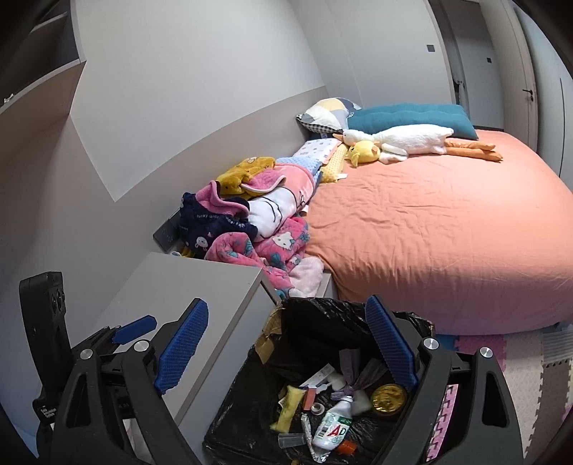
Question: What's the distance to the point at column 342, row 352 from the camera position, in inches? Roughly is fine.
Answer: 18

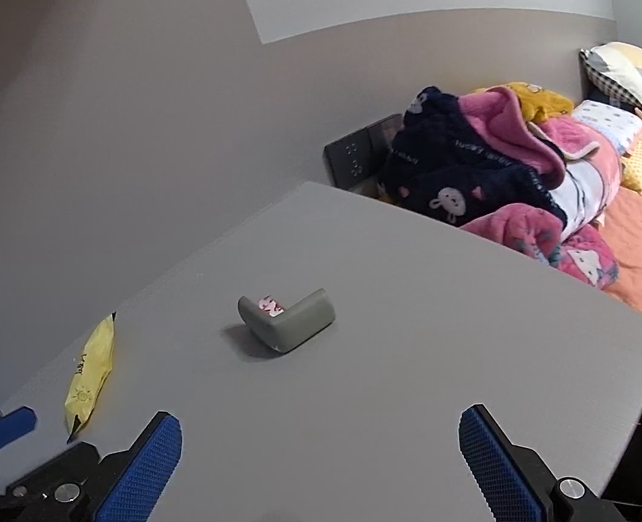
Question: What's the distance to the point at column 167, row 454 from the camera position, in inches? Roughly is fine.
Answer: 4

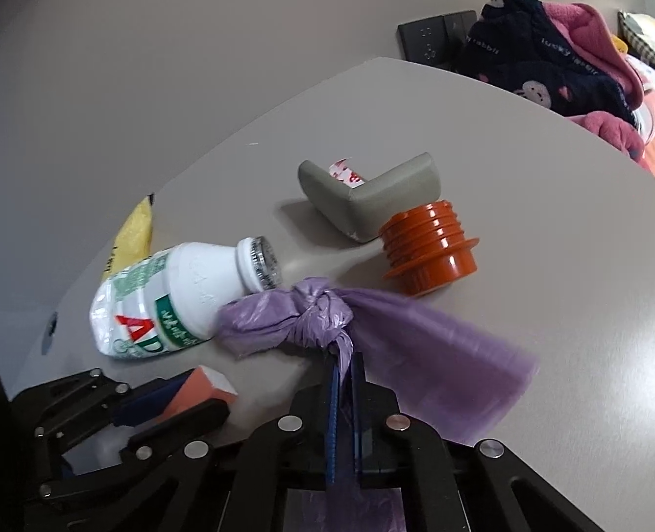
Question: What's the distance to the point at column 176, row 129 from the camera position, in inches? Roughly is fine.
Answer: 11

